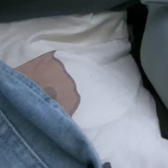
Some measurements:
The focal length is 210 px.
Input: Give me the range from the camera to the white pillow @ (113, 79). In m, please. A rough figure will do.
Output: It's 0.23 m away.
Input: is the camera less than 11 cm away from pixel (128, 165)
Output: Nope
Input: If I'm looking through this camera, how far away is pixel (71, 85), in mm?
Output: It's about 200 mm away.
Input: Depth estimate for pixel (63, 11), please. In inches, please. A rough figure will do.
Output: Somewhere near 8 in.
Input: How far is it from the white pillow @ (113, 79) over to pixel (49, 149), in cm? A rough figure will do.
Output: ~12 cm
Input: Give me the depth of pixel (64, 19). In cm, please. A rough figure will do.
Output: About 21 cm from the camera.
